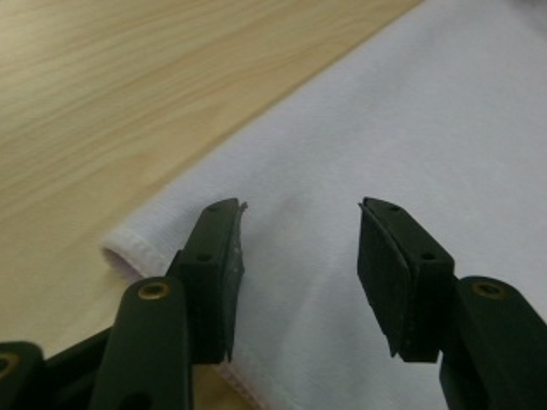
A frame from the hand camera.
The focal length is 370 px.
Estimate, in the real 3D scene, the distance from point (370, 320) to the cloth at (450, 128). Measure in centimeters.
13.0 cm
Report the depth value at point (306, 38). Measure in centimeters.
20.3 cm
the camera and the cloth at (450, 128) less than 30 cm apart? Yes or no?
yes
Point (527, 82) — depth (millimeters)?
242 mm
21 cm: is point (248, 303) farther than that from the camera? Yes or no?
no
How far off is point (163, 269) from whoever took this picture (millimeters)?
97 mm
